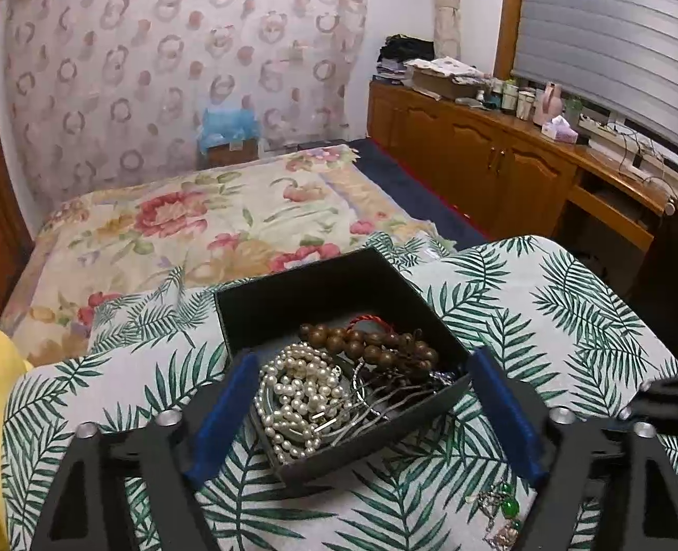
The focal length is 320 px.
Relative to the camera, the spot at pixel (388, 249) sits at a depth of 0.678 meters.
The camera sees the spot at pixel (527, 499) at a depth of 0.145 meters.
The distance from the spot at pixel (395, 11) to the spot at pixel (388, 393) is 2.346 meters.
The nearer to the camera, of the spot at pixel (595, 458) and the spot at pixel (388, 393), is the spot at pixel (595, 458).
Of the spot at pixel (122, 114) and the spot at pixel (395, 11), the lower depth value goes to the spot at pixel (122, 114).
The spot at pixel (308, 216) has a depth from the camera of 0.925 meters.
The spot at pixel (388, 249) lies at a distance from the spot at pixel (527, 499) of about 0.572 meters.
